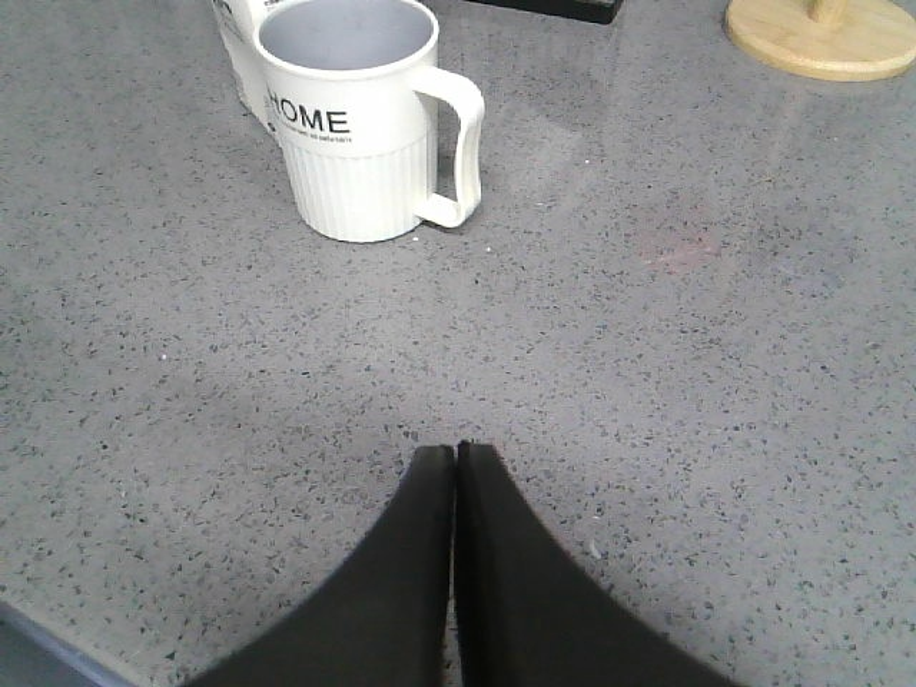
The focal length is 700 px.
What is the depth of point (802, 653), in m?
0.238
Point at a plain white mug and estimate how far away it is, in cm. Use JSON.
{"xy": [358, 86], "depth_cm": 29.4}
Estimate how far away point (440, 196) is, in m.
0.368
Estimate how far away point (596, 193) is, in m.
0.394
